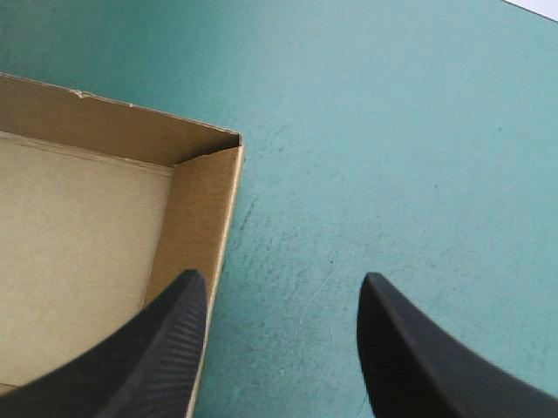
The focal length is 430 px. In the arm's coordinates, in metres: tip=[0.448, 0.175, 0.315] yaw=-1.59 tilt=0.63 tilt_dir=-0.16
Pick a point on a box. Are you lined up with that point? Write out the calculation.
Box: pixel (119, 191)
Spot straight below the gripper: (247, 302)
Offset right in the picture ≈ -0.105 m
Offset up in the picture ≈ 0.083 m
Picture right, in the arm's axes = (cos(yaw), sin(yaw)) = (cos(-1.59), sin(-1.59)) = (-0.019, -1.000)
Picture up, in the arm's axes = (-sin(yaw), cos(yaw)) = (1.000, -0.019)
Move = offset right × picture right + offset up × picture up = -0.105 × (-0.019, -1.000) + 0.083 × (1.000, -0.019) = (0.085, 0.103) m
Target = tip + move = (0.448, 0.175) + (0.085, 0.103) = (0.533, 0.278) m
Length of the move = √(0.085² + 0.103²) = 0.134 m
Lined up (within 0.02 m)? 0.134 ≥ 0.02, so no
